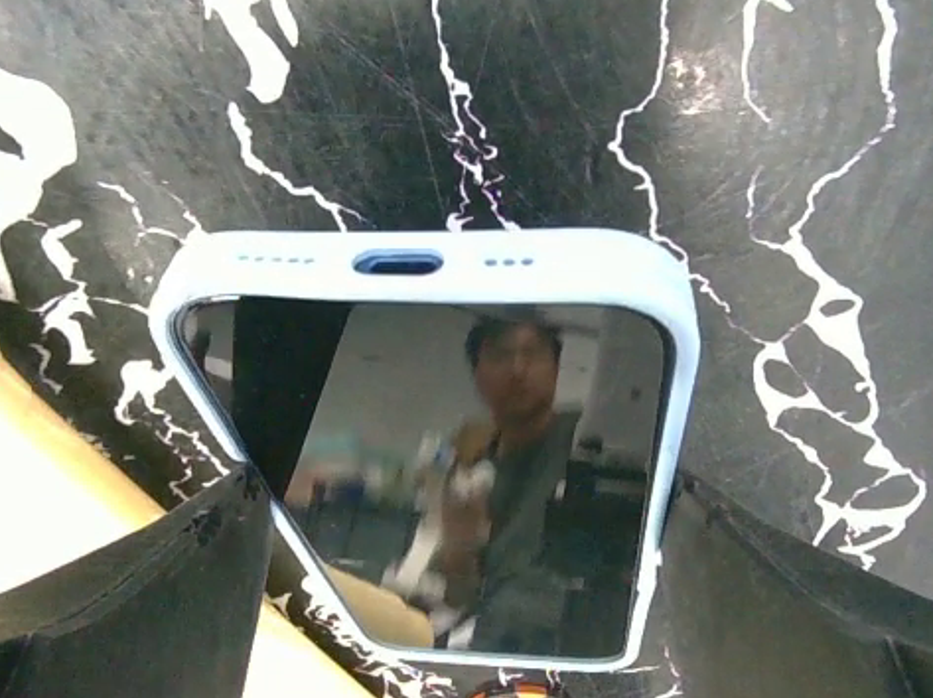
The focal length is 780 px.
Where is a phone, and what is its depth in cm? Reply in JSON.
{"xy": [458, 405], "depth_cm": 11.8}
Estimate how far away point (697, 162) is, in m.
0.14
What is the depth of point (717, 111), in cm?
13.5
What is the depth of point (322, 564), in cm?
16.3
